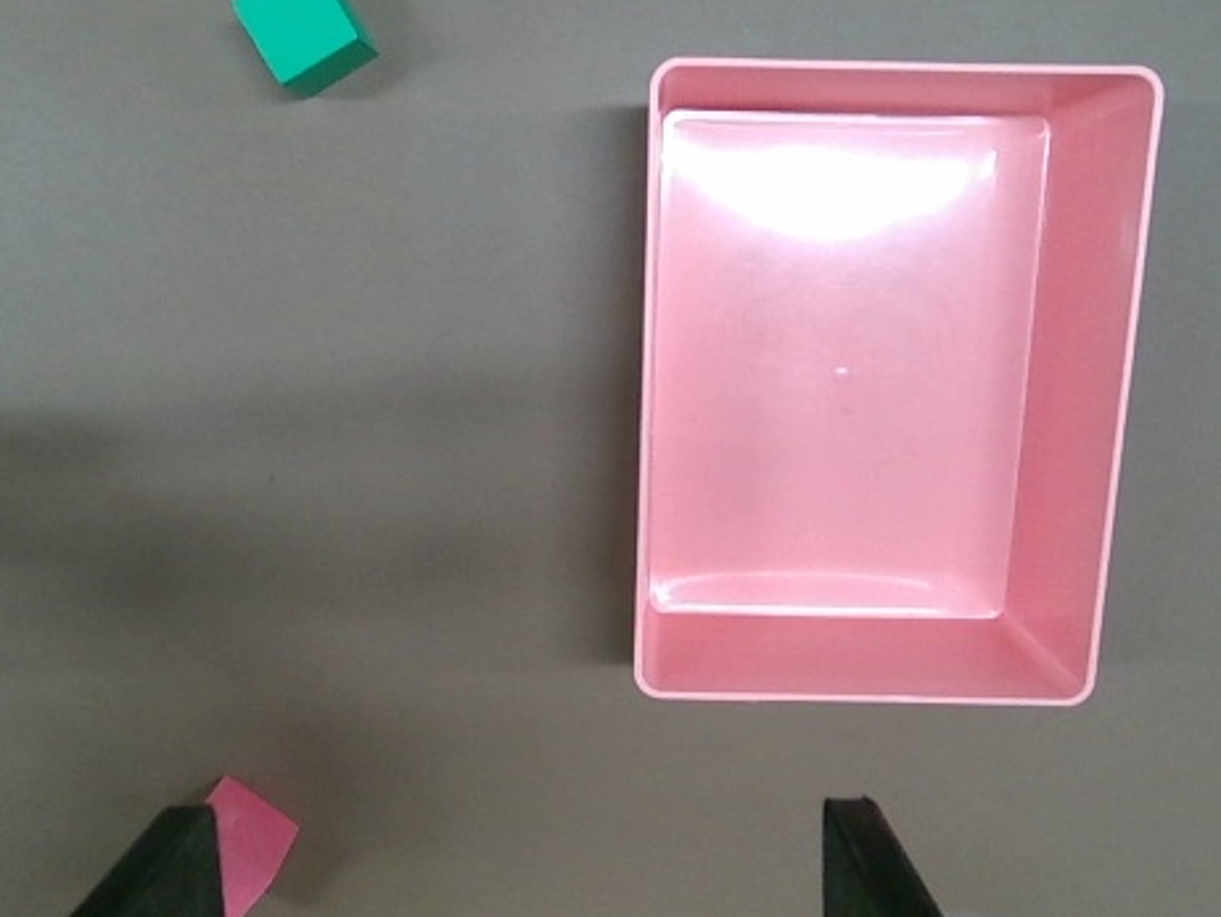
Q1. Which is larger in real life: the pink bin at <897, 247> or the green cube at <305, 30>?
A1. pink bin

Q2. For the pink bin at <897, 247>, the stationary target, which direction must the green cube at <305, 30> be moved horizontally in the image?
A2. right

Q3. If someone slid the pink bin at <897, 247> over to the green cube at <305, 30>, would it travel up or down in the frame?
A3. up

